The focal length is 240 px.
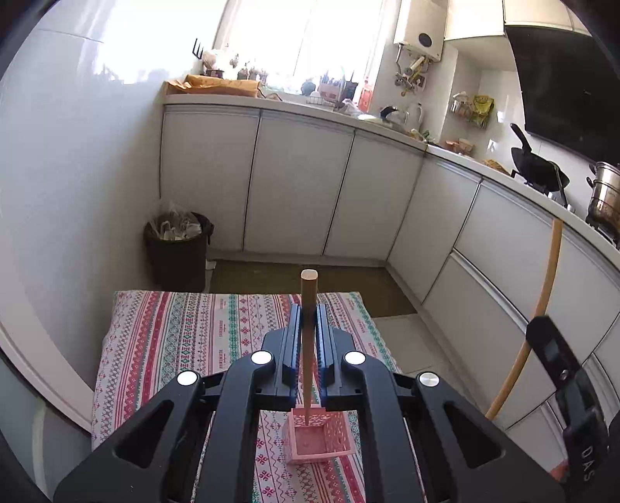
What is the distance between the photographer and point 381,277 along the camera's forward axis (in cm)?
130.9

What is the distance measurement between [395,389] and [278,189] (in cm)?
98.3

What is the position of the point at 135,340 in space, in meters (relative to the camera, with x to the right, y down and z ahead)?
(-0.332, 0.168, 0.343)

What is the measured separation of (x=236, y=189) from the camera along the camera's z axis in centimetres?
93.8

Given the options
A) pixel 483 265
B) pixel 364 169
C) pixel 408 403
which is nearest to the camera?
pixel 408 403

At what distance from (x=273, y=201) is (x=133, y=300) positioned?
2.348 ft

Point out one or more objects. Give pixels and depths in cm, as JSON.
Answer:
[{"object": "pink basket", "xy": [316, 437], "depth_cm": 29.5}, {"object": "striped cloth", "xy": [174, 341], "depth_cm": 37.7}]

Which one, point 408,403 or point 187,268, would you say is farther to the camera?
point 187,268

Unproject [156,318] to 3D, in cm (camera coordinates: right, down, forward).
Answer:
(-31.3, 13.5, 40.3)

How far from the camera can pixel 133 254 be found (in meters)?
0.650

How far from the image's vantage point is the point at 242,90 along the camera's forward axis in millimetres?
729

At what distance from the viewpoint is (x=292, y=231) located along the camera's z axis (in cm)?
110.8

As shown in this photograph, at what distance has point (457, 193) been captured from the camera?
848 mm

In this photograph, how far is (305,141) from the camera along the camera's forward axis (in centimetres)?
89.0

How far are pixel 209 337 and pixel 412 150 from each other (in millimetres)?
1120

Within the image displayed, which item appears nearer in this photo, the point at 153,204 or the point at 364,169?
the point at 153,204

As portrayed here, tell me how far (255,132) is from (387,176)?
2.068 ft

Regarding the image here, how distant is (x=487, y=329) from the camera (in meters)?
0.659
